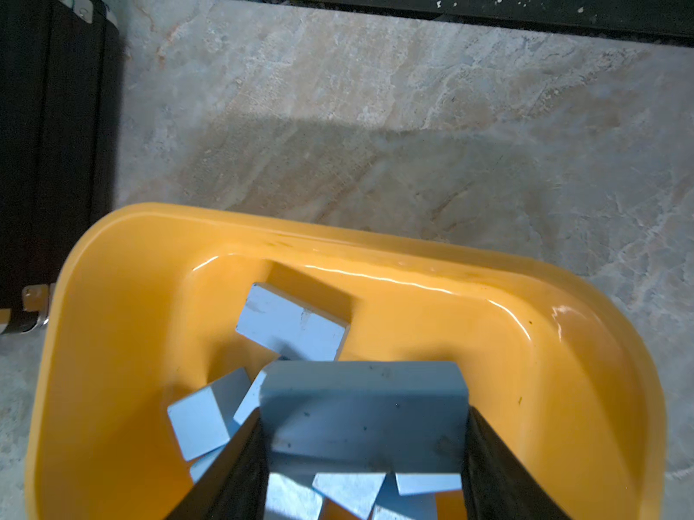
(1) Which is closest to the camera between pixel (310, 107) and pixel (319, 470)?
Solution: pixel (319, 470)
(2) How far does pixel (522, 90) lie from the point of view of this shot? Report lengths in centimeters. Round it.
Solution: 17
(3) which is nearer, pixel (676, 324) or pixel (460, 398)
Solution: pixel (460, 398)
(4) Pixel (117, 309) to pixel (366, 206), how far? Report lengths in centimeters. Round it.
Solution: 15
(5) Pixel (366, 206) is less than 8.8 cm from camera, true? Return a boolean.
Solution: false
